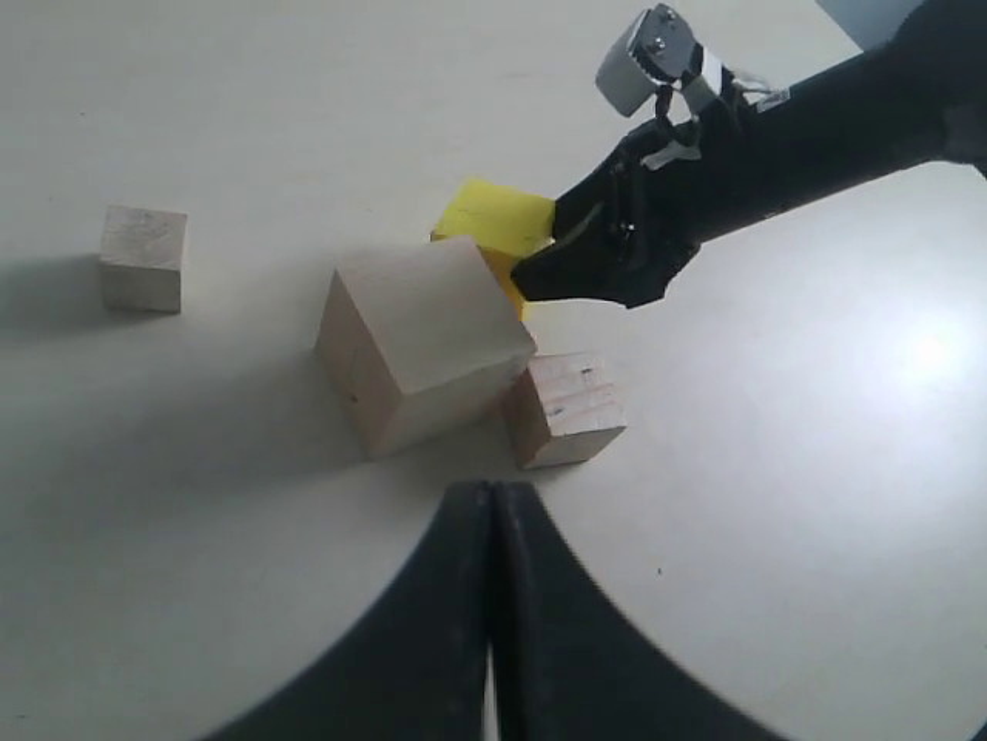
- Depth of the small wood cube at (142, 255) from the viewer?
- Approx. 39.1 cm.
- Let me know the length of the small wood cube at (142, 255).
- Approx. 5.3 cm.
